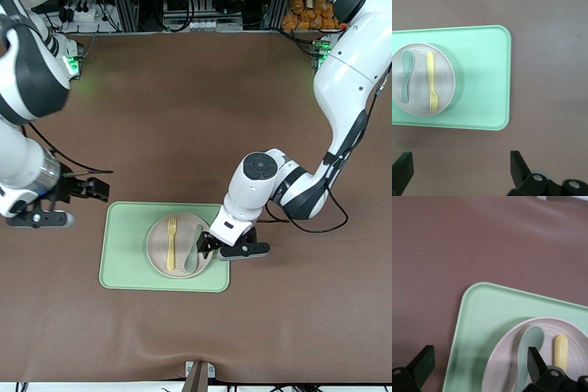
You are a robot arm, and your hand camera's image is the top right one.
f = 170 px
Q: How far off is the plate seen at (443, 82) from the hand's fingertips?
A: ~307 mm
